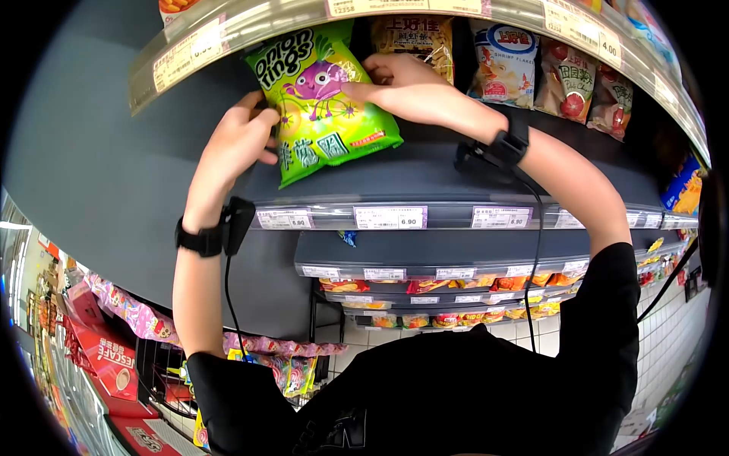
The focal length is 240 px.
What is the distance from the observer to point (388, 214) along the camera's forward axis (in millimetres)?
321

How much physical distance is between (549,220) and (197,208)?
0.461 metres

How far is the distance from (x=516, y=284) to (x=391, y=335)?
0.946 metres

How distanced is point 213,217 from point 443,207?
27.7 cm

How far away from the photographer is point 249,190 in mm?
368

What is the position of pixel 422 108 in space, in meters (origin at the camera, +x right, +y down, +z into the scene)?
(0.054, -0.103, 0.180)

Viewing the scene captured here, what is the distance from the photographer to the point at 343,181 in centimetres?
32.2

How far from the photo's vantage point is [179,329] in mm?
214

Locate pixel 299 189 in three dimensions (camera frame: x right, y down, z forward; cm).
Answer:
(-8.8, -5.6, 33.5)

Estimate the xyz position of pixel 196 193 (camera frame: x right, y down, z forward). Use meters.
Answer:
(-0.156, -0.032, 0.182)

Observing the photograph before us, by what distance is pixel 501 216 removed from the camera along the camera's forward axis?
28.8 cm

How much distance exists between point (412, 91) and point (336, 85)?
3.65 inches

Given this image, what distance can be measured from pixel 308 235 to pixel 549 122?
0.680 m

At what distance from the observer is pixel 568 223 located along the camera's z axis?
0.268m

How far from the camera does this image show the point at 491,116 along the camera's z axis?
0.167 m

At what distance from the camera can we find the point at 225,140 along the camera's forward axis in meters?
0.183

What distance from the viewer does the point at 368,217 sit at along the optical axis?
0.328 metres
